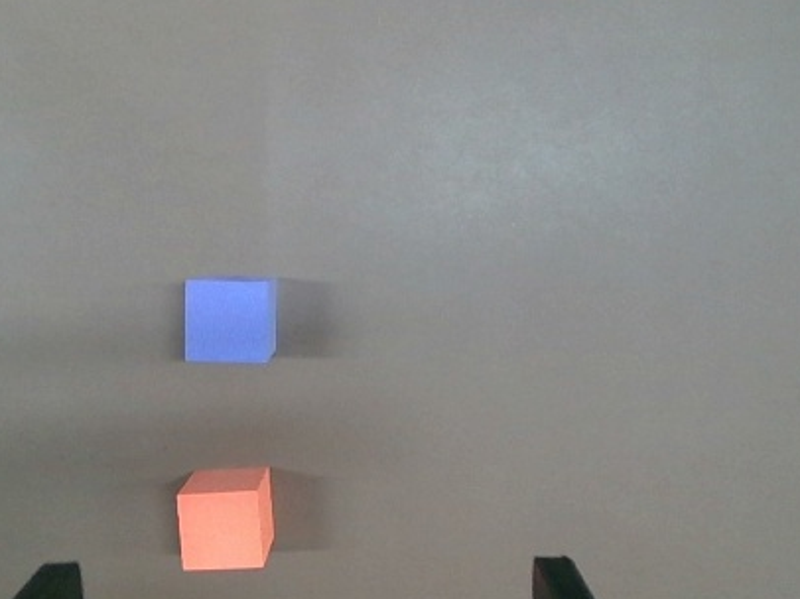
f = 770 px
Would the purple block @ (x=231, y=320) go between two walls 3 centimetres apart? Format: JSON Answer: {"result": false}
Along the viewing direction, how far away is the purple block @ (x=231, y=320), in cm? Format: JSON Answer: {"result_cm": 55.3}
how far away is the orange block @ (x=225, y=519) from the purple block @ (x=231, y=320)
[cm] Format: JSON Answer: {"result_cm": 15.2}
